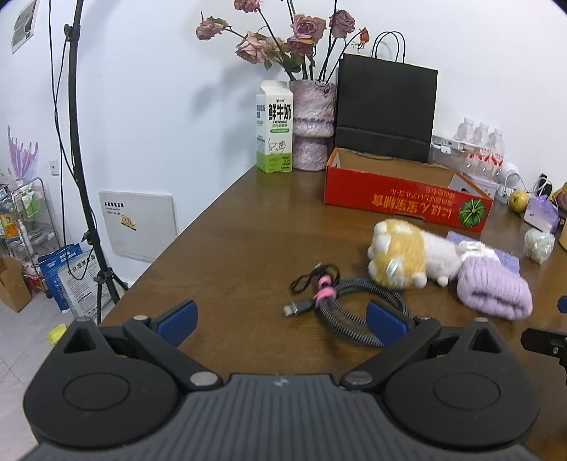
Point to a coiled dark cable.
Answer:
[340,305]

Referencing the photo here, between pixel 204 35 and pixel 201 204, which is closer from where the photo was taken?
pixel 204 35

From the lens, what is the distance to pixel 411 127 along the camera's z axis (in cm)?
56.6

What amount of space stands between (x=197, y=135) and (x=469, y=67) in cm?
89.7

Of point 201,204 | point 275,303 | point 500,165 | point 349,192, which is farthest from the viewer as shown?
point 201,204

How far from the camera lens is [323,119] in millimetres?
601

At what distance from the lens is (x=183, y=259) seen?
30.1 cm

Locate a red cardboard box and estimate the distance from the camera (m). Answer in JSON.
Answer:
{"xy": [404, 199], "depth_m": 0.420}

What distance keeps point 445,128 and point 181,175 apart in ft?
2.88

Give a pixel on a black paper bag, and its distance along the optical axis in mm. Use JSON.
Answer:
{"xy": [386, 110], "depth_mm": 564}

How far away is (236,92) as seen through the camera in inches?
27.85

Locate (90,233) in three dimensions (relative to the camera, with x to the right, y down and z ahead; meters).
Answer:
(-0.521, -0.007, 0.582)

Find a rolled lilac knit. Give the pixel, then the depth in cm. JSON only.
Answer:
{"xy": [492, 287], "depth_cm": 20.6}

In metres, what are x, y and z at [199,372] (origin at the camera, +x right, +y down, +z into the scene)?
(-0.022, 0.036, 0.061)

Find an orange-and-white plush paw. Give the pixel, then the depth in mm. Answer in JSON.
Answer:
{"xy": [407, 259], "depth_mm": 218}

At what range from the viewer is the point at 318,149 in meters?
0.65

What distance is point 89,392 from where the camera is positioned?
0.04 m

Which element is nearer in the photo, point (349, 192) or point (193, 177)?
point (349, 192)

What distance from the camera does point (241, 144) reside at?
2.570 feet

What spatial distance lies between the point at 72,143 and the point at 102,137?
46.7cm

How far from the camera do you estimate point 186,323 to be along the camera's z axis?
0.393ft

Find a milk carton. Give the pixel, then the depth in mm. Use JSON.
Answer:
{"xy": [274, 128], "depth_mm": 587}

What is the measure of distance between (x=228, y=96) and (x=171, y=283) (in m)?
0.66
